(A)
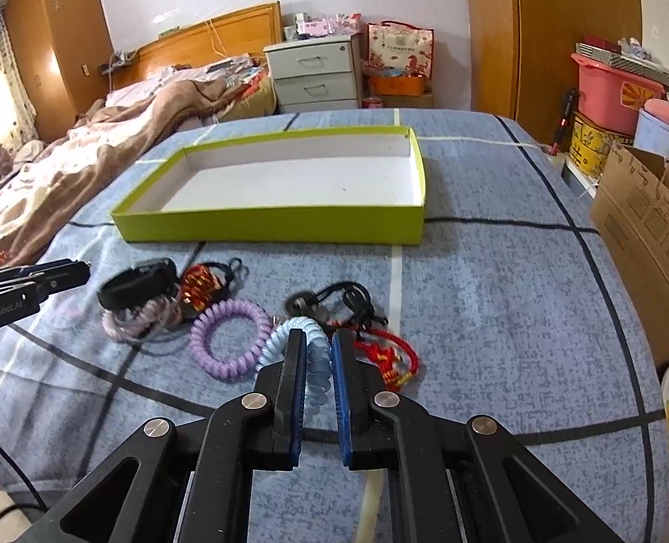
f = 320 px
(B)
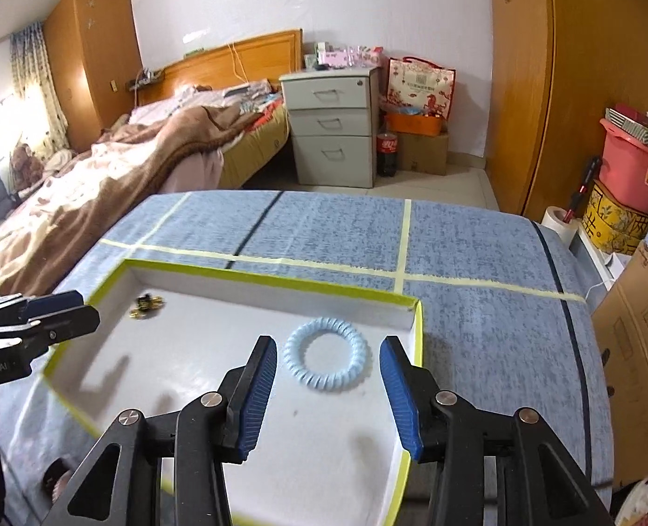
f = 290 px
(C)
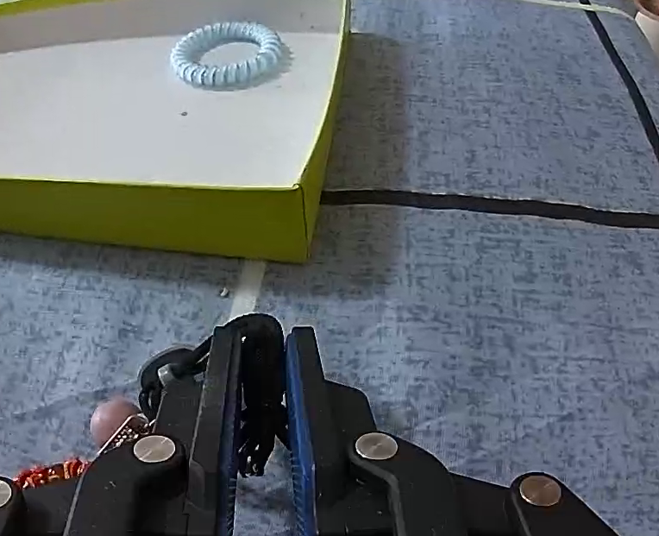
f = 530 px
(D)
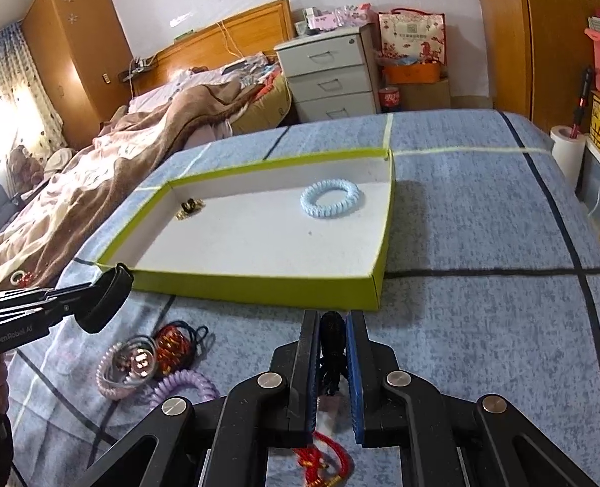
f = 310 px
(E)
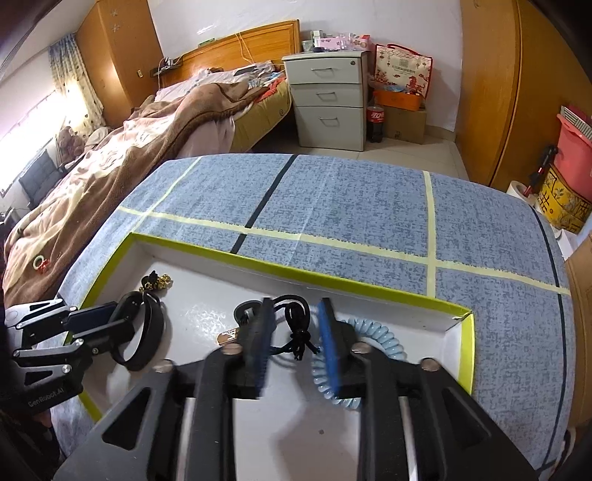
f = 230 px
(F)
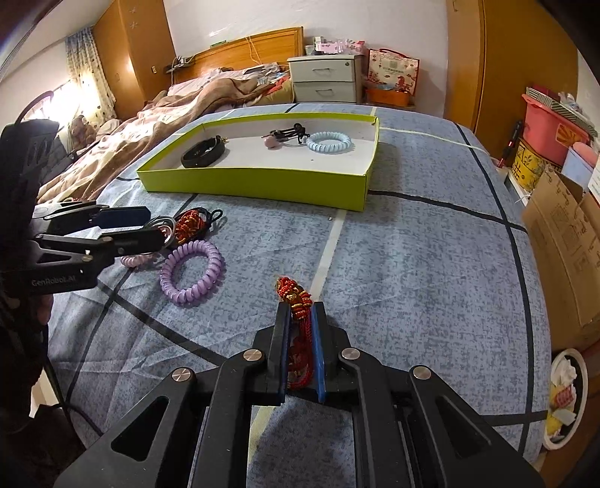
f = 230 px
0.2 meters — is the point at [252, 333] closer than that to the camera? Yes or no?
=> yes
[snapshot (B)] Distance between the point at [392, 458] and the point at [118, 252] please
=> It's about 0.379 meters.
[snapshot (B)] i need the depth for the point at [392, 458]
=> Somewhere near 0.128 meters.
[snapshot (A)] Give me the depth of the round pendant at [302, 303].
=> Estimated at 0.184 meters.
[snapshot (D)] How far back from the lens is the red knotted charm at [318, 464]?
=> I'd say 0.117 meters.
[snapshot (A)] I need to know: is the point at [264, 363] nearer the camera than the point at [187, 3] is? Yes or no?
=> yes
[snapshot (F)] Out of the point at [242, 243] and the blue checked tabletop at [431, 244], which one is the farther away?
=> The point at [242, 243] is the farther one.
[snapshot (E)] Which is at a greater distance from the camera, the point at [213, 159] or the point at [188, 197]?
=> Probably the point at [213, 159].
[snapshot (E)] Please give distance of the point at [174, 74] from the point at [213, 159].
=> Best guess: 2.078 meters.
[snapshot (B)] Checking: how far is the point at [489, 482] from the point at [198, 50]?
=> 2.297 meters
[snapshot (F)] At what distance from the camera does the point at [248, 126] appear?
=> 0.299 meters from the camera.
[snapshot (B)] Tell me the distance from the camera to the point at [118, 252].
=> Somewhere near 0.309 meters.
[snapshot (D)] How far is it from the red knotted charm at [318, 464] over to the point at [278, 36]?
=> Around 1.875 meters, point to point.
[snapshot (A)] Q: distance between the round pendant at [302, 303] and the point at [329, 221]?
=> approx 0.061 meters
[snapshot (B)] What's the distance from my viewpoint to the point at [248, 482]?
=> 0.123 meters or so.
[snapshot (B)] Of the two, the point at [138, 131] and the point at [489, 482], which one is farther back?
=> Farther: the point at [138, 131]
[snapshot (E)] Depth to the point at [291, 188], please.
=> Maybe 0.220 meters.
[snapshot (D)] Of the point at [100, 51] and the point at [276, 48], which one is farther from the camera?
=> the point at [100, 51]
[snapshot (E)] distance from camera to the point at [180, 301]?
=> 0.160 meters.
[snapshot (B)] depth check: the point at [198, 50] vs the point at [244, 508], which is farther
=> My answer is the point at [198, 50].
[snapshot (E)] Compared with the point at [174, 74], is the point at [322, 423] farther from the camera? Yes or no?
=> no
